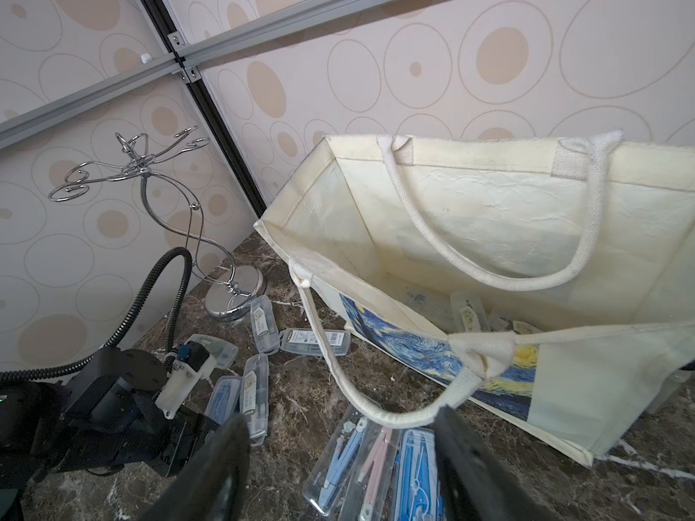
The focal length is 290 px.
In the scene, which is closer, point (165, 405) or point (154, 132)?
point (165, 405)

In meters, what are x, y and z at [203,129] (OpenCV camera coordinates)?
(-0.373, -0.315, 0.738)

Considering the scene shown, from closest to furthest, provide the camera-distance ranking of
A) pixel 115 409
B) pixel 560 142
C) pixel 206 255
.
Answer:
pixel 560 142 < pixel 115 409 < pixel 206 255

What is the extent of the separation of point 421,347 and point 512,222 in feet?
0.513

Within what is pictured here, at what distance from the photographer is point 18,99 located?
0.481 meters

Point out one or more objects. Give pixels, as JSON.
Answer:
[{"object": "drooping rope handle", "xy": [331, 361]}]

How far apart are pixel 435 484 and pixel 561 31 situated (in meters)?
0.488

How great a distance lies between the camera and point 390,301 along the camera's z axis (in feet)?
0.767

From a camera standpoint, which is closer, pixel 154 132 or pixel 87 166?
pixel 87 166

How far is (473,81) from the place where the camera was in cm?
39.3

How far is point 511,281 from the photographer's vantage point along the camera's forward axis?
32.1 cm

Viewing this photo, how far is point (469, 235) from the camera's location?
356mm

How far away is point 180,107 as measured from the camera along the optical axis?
68.5 cm

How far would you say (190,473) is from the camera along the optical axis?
0.067m

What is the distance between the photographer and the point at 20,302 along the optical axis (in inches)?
21.09

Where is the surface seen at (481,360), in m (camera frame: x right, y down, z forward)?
(0.082, 0.057, 0.182)

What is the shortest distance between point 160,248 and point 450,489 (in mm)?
809

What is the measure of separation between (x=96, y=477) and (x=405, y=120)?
0.742 metres
